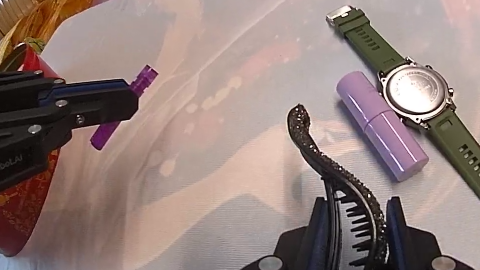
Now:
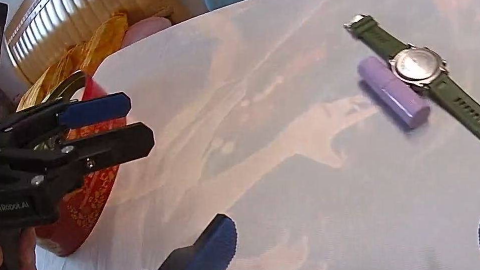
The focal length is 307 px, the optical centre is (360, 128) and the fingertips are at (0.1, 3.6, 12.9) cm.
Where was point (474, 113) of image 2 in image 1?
out of view
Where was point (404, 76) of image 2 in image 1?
[398, 105]
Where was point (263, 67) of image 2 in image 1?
[220, 61]
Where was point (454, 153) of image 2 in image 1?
[451, 219]
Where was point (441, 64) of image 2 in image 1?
[447, 94]
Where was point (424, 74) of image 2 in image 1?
[425, 106]
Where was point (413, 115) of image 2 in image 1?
[405, 169]
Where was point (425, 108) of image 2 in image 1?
[422, 160]
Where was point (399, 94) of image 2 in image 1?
[389, 135]
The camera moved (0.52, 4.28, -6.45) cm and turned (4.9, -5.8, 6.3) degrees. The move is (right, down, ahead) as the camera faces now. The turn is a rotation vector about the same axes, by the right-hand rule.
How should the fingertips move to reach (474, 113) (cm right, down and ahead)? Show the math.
Same point in image 1: out of view, so can't triangulate
Depth by eye ≈ 23.1 cm
Right of the camera ≈ 9.1 cm
Down from the camera ≈ -1.2 cm
Offset = (right, down, depth) − fingertips = (9.1, -1.2, 23.1) − (0.1, 3.6, 12.9) = (9.0, -4.8, 10.2) cm
Between the fingers? no
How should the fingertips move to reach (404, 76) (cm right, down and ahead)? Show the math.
Same point in image 1: (398, 105)
Lens distortion: small
Without the rotation = (398, 105) rotated by (-4.9, 5.8, -6.3) degrees = (428, 125)
Parallax in y = 125 − 76 = 49 px
Pixels from centre = 125 − 128 = -3 px
Depth = (focal length × move down − pixels from centre × move ahead) / parallax = (307 × 4.28 − (-3) × (-6.45)) / 49 = (1313.96 − 19.35) / 49 = 1294.61 / 49 = 26.4 cm
Right of the camera ≈ 3.9 cm
Down from the camera ≈ -4.6 cm
Offset = (right, down, depth) − fingertips = (3.9, -4.6, 26.4) − (0.1, 3.6, 12.9) = (3.8, -8.2, 13.5) cm
Between the fingers? no
